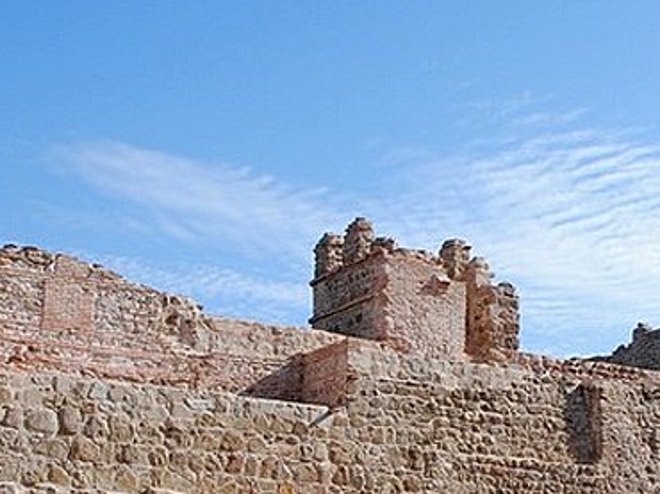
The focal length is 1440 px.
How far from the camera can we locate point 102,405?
17969 mm

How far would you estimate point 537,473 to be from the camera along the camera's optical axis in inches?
818

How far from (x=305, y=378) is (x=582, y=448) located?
4.32 metres

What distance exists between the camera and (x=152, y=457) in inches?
710

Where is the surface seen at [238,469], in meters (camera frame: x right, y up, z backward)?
(-1.18, -2.88, -18.50)

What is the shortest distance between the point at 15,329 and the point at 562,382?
316 inches

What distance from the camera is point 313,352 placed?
21.1 m

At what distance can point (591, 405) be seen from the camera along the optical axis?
2156cm

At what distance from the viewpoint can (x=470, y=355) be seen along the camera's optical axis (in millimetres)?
23290

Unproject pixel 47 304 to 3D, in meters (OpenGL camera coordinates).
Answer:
(-3.95, -0.81, -20.39)

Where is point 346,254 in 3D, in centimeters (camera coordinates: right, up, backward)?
(29, -13, -2479)

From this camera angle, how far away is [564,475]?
20980 mm

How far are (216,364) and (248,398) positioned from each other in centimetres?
225

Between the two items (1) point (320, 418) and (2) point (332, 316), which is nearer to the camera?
(1) point (320, 418)

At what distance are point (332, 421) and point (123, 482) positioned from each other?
3.06 metres

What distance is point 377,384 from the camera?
65.2 ft

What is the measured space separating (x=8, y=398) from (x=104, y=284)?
380 cm

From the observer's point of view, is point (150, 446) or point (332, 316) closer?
point (150, 446)

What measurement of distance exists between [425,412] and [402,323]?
8.75 ft

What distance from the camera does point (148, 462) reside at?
18.0m

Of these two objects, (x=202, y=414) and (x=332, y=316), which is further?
(x=332, y=316)
